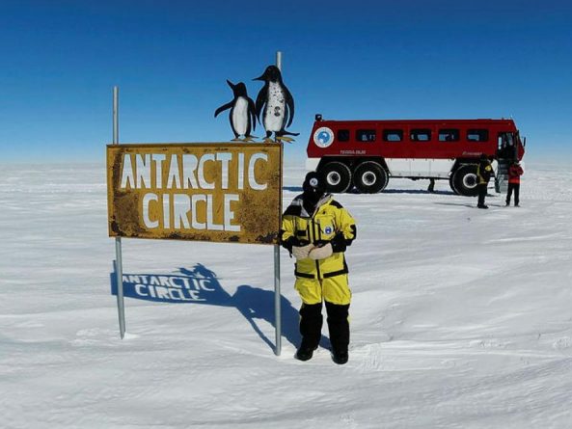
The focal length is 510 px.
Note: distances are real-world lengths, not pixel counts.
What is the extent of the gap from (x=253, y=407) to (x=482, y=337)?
203 cm

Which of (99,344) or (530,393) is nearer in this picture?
(530,393)

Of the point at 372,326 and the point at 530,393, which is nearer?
the point at 530,393

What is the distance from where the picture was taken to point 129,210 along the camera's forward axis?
417 cm

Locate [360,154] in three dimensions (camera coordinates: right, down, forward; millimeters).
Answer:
(2717, -2188, 18467)

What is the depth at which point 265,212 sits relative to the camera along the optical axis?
153 inches

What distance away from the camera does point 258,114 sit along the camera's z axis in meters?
4.24

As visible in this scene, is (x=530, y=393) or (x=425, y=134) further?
(x=425, y=134)

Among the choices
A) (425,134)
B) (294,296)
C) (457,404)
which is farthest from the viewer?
(425,134)

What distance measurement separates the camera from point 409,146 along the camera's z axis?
58.9ft

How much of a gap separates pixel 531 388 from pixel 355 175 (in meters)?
15.8

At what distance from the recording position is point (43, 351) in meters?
3.66

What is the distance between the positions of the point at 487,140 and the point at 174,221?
50.0 feet

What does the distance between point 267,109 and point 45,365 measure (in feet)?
8.23

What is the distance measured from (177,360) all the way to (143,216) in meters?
1.24

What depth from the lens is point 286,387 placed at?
10.4 feet

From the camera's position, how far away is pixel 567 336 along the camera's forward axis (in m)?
3.86

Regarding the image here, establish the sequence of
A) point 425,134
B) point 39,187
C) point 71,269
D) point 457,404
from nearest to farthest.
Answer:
point 457,404, point 71,269, point 425,134, point 39,187

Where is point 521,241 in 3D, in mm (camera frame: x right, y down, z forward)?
(3667, 420, 7838)

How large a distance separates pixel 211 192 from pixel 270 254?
12.5ft

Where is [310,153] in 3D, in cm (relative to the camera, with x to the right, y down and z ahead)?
(92, -230, 1915)

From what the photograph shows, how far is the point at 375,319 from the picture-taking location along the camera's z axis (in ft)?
14.8

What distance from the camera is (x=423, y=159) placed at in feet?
58.6
